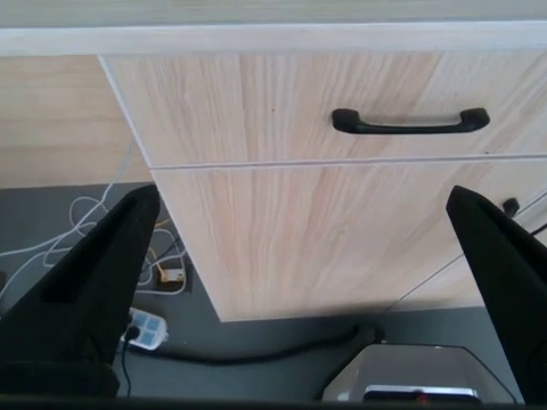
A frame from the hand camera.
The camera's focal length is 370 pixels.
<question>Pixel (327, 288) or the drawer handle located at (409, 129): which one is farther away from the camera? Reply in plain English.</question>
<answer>Of pixel (327, 288) and the drawer handle located at (409, 129), the camera is farther from pixel (327, 288).</answer>
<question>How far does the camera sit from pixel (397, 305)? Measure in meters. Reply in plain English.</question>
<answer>Along the camera's viewing axis, pixel (397, 305) is 0.925 m out.</answer>
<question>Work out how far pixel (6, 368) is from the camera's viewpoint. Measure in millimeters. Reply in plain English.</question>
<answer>In this image, the depth of pixel (6, 368) is roughly 65 mm.</answer>
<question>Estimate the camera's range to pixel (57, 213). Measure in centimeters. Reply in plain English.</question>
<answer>The range from the camera to pixel (57, 213) is 107.2 cm.</answer>
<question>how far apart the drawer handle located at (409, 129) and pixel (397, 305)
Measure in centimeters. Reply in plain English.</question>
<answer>Straight-line distance, the drawer handle located at (409, 129) to pixel (397, 305): 72.9 cm.</answer>
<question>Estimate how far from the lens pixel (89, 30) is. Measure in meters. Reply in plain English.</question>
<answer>Measured from the camera, pixel (89, 30) is 0.212 m away.</answer>
